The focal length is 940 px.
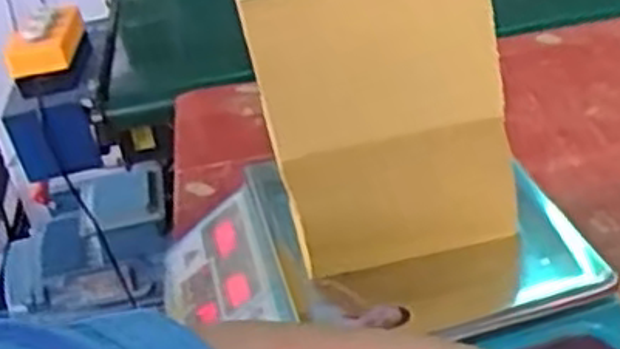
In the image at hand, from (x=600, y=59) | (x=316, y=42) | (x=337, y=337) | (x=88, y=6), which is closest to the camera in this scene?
(x=337, y=337)

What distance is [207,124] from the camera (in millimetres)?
1201

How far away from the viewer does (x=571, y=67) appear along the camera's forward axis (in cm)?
115.8

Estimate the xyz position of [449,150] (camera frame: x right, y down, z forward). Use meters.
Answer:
(0.099, -0.017, 0.659)

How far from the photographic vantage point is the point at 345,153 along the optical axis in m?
0.65

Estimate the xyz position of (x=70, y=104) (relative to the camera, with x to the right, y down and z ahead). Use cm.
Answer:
(-30.3, -9.0, 125.9)

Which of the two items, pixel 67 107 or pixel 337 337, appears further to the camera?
pixel 67 107

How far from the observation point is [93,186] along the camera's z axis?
1.78 metres

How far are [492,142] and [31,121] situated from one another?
0.76 metres

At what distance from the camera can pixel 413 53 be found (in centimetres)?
62.6

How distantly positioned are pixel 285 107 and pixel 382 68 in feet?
0.23

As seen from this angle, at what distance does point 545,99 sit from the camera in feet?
3.57

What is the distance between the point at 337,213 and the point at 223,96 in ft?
1.97

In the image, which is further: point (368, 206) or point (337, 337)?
point (368, 206)

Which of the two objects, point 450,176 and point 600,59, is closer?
point 450,176

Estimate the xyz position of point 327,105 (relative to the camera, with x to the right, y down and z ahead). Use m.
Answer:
(0.012, -0.046, 0.636)

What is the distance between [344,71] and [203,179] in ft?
1.58

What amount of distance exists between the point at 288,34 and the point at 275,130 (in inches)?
2.75

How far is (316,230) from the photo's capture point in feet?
2.21

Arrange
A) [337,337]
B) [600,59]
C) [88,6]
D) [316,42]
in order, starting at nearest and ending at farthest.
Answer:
[337,337]
[316,42]
[600,59]
[88,6]

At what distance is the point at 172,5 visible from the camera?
5.379 feet

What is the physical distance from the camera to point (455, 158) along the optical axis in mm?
663
